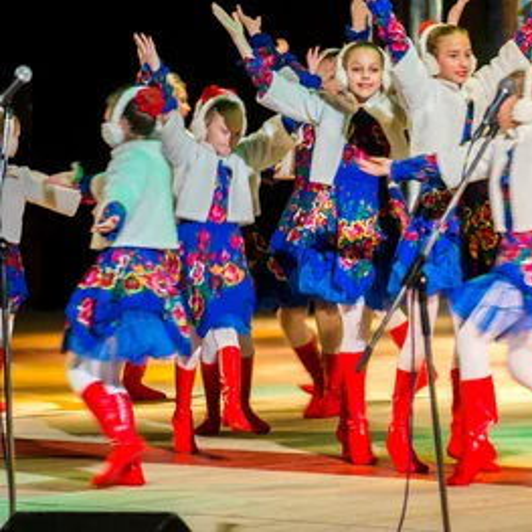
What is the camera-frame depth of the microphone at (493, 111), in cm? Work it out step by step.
Opposite edges: (514, 75), (482, 138)
Physical span across the view ≈ 17.1 cm
Span in pixels = √((514 − 482)² + (138 − 75)²) = 71 px
Focal length ≈ 3270 px
Depth = focal length × physical span / span in pixels = 3270 × 17.1 / 71 = 787.6 cm
